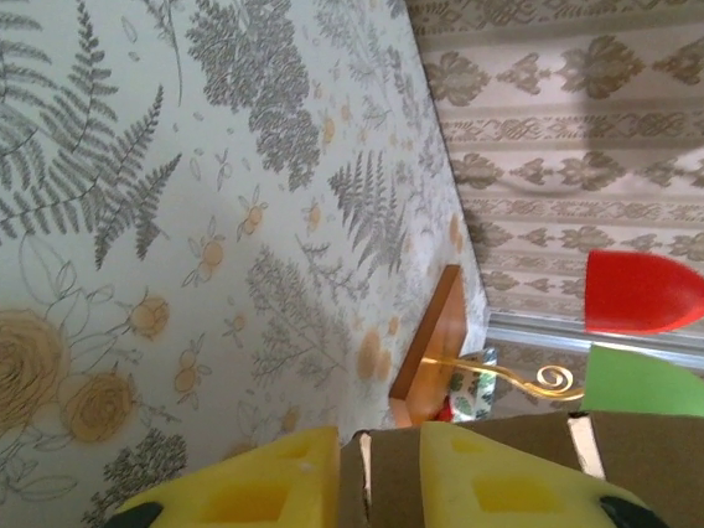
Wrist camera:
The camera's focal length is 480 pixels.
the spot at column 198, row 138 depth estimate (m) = 0.224
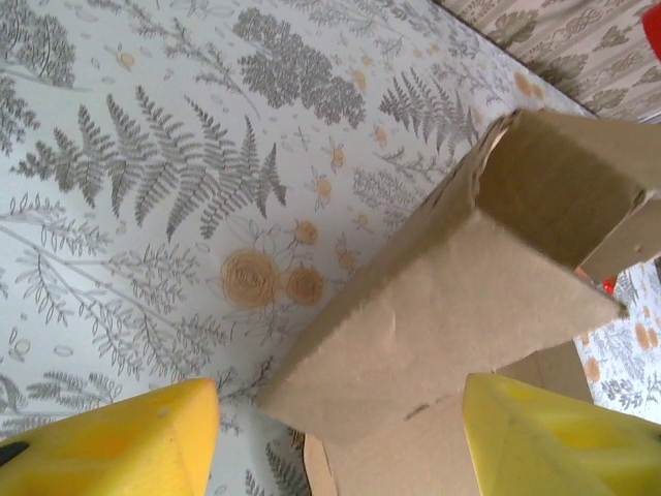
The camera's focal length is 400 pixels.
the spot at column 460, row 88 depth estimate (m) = 0.480
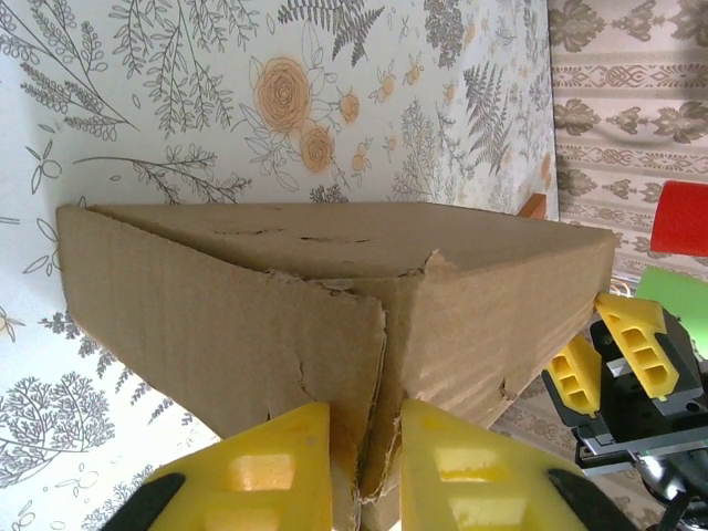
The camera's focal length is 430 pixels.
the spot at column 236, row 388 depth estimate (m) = 0.118
